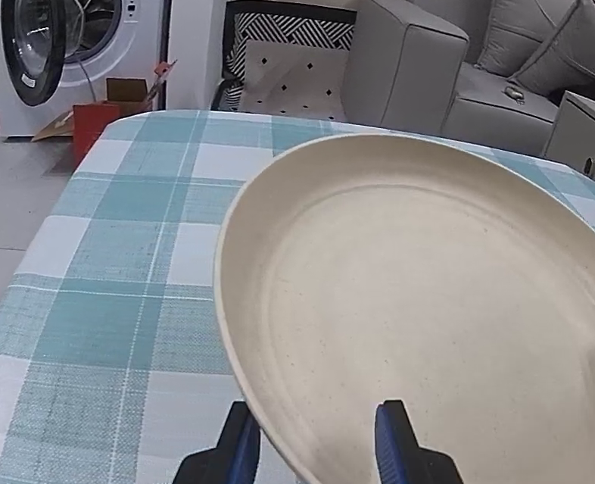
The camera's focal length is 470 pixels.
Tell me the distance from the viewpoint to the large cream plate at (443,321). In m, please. 0.171 m
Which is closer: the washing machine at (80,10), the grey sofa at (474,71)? The washing machine
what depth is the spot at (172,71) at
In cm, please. 137.7 cm
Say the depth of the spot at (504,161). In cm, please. 57.7 cm
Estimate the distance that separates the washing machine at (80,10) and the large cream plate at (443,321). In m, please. 1.295 m
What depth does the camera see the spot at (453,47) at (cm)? 110.1 cm
